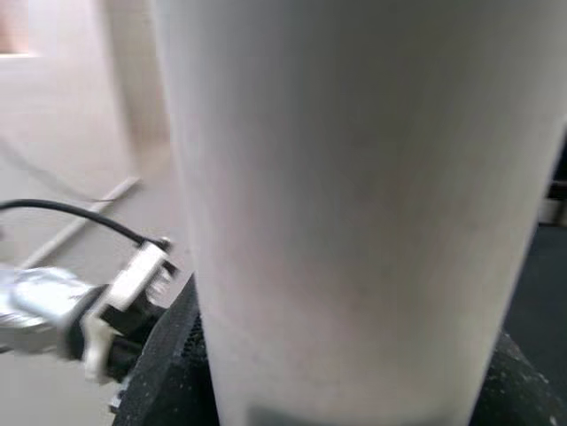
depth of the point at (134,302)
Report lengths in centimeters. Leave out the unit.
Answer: 24.7
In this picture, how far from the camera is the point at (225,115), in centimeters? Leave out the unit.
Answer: 5.1
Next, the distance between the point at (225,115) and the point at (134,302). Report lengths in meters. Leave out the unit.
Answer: 0.232
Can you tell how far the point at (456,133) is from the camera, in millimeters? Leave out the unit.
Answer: 46
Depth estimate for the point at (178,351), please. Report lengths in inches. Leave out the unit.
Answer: 2.5
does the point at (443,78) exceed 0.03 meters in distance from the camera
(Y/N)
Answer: Y
